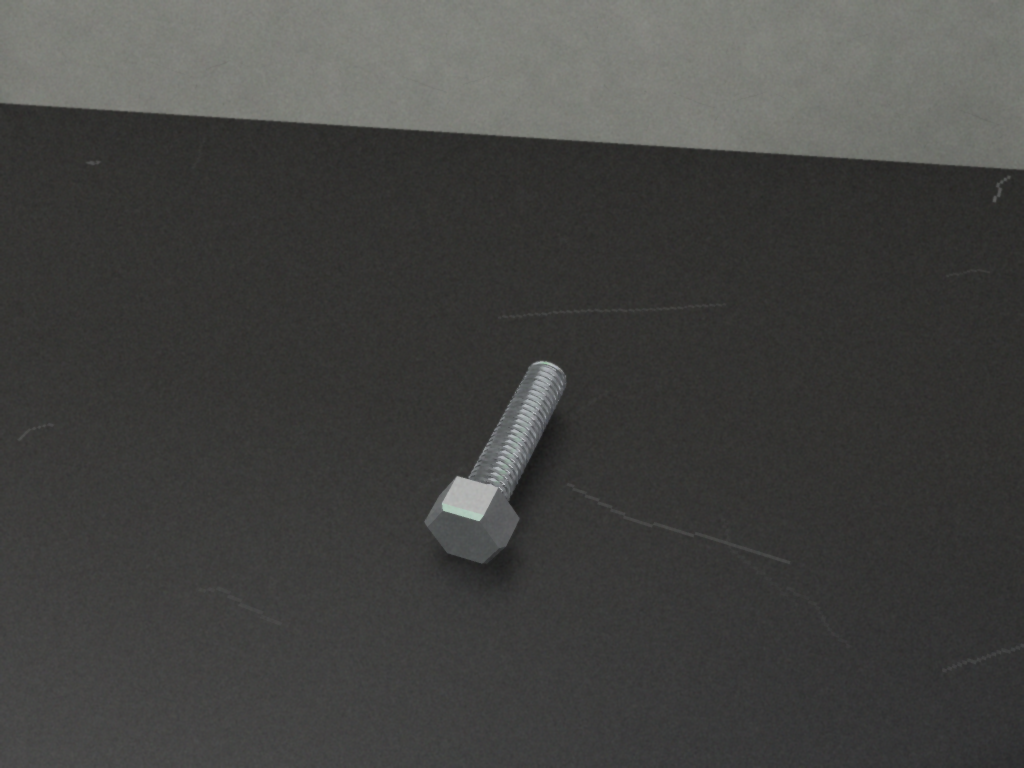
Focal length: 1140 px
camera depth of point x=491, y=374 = 22.0 centimeters
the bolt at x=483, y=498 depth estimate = 18.1 centimeters
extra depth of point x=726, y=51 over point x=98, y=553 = 6.8 centimeters
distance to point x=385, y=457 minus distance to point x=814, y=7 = -4.3 centimeters
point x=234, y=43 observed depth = 27.7 centimeters
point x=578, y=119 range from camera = 27.6 centimeters
